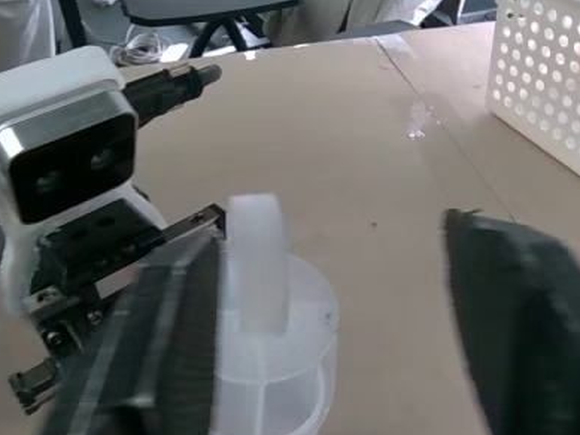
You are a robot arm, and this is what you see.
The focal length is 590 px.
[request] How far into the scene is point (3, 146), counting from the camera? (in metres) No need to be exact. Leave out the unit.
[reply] 0.16
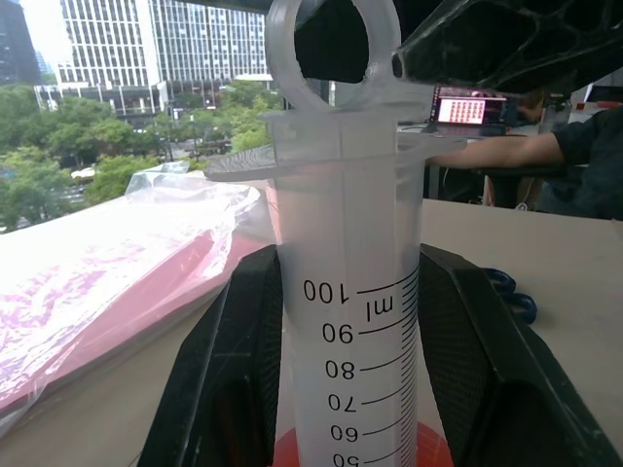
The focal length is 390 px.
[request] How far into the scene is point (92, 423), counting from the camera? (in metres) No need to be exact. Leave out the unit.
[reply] 0.21
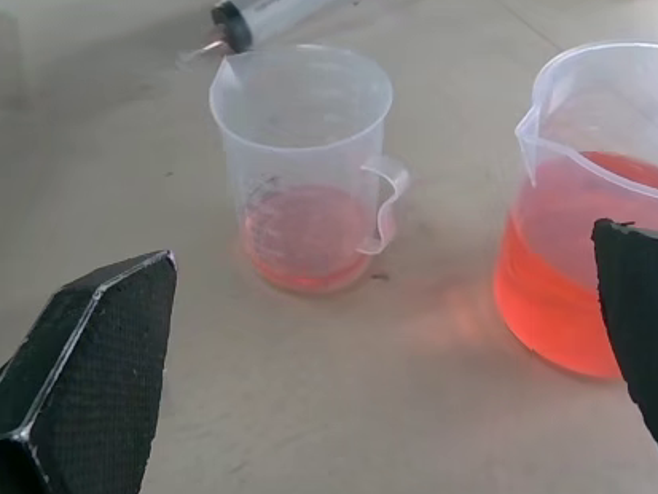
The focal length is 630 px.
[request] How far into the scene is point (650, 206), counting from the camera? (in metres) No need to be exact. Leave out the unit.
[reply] 0.19
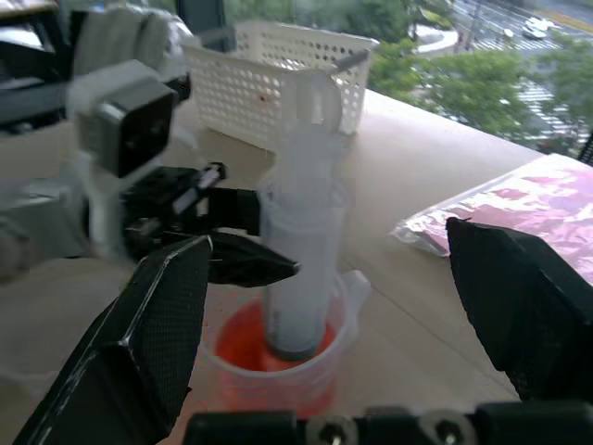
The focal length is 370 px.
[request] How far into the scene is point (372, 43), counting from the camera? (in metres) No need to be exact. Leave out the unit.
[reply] 0.49
